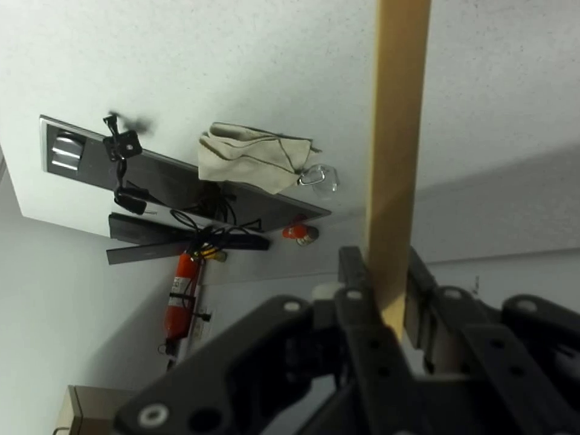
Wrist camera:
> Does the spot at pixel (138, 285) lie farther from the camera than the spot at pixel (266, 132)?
Yes
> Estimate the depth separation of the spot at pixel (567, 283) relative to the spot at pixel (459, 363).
378 mm
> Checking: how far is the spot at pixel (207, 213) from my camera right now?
1023 mm
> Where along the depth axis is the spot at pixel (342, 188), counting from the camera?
715 mm
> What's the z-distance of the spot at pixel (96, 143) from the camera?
687 mm
